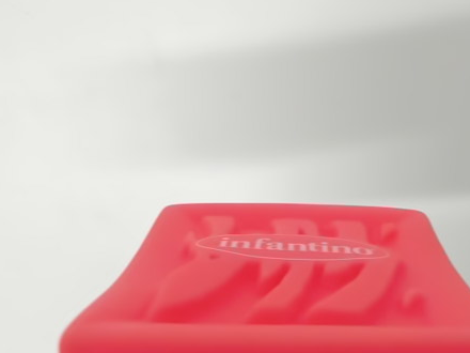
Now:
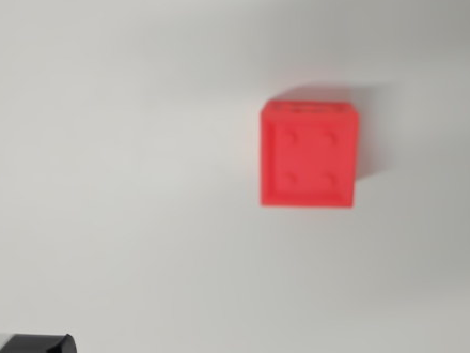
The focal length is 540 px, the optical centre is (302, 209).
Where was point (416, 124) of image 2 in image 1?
[386, 179]
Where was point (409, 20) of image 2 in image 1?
[387, 30]
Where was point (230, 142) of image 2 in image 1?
[119, 182]
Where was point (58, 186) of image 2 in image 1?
out of view
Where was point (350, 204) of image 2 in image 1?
hidden
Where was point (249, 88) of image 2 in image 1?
[149, 107]
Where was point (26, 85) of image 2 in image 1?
out of view
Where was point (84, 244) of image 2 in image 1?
out of view
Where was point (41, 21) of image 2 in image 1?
out of view
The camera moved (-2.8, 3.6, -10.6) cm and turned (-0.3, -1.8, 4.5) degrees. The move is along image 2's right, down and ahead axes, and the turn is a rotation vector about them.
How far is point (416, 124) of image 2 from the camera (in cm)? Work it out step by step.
In image 1: (386, 179)
Lens distortion: small
Without the rotation = (386, 179) rotated by (0.3, 1.8, -4.5) degrees = (401, 169)
Shift in y = 169 - 124 = 45 px
Pixels from centre = 169 - 209 = -40 px
Depth = (focal length * move down - pixels from centre * move ahead) / shift = (540 * 3.6 - (-40) * (-10.6)) / 45 = (1944 - 424) / 45 = 1520 / 45 = 33.8 cm
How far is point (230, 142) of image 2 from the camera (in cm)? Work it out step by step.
In image 1: (119, 182)
Lens distortion: small
Without the rotation = (119, 182) rotated by (0.3, 1.8, -4.5) degrees = (136, 193)
Shift in x = 136 - 230 = -94 px
Pixels from centre = 136 - 302 = -166 px
Depth = (focal length * move right - pixels from centre * move ahead) / shift = (540 * (-2.8) - (-166) * (-10.6)) / (-94) = (-1512 - 1759.6) / (-94) = -3271.6 / (-94) = 34.8 cm
